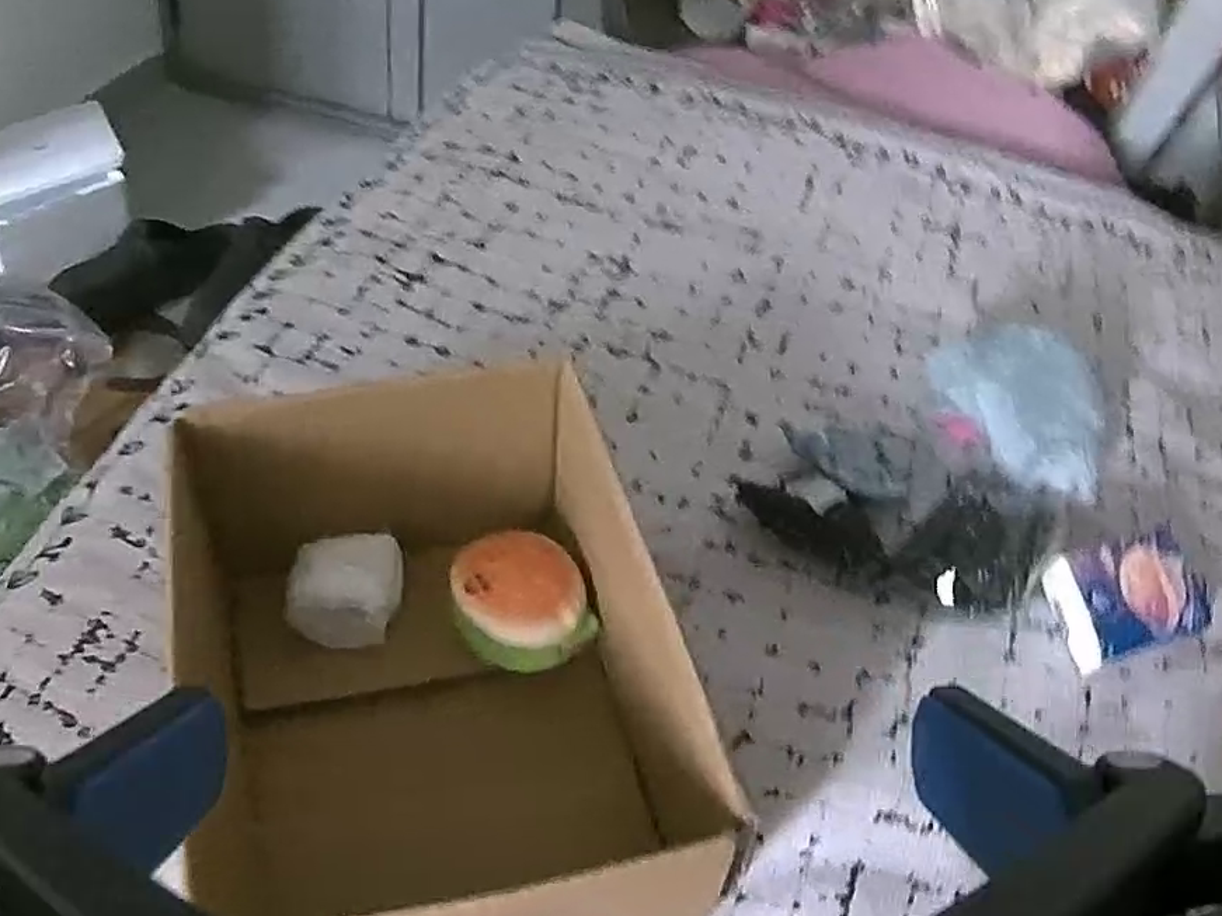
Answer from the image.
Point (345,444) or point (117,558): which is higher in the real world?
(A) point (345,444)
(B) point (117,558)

(A)

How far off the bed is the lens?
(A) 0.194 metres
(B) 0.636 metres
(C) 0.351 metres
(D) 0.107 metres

(C)

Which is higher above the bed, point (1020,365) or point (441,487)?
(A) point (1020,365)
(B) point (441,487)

(A)

